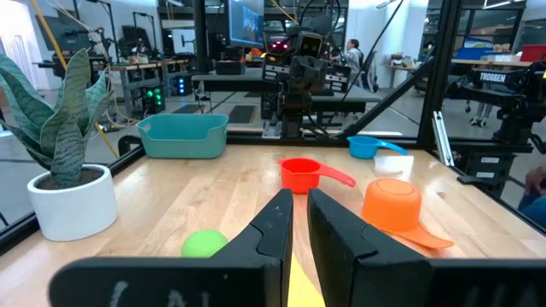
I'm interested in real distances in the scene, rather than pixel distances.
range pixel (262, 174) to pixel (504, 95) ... 0.669 metres.
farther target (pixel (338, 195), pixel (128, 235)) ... Pixel (338, 195).
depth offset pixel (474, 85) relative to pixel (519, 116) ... 0.137 metres.
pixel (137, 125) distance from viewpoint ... 0.630 metres.
